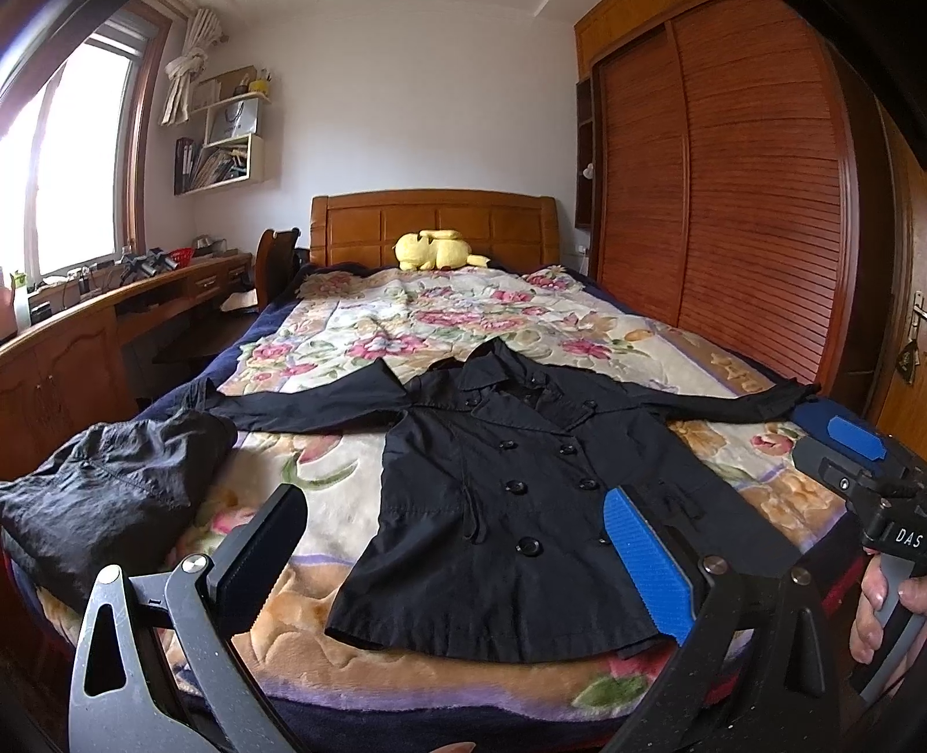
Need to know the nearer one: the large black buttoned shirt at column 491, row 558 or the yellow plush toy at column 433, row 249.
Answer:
large black buttoned shirt
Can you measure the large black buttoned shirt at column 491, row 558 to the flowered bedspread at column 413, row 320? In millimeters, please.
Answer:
890
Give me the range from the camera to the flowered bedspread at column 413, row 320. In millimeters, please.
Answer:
1093
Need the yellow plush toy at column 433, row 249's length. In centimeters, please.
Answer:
36.7
